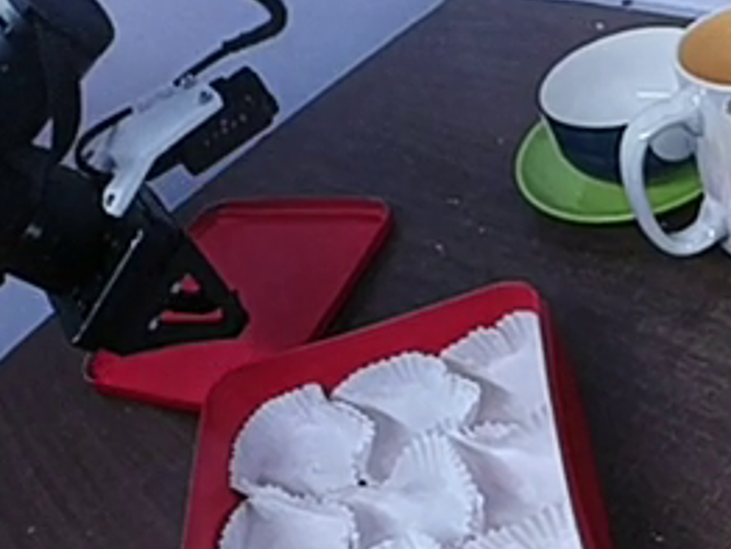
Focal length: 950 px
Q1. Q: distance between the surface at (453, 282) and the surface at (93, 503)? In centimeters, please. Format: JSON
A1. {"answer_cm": 26.0}

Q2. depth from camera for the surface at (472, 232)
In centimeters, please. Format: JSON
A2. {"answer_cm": 59.8}

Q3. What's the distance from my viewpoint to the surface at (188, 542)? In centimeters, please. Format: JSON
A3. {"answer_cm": 42.4}

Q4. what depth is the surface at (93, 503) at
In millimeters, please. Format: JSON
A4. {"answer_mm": 557}

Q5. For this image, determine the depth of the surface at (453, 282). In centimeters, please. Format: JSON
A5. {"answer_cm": 57.0}

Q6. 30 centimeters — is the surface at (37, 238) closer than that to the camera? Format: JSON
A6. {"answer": false}

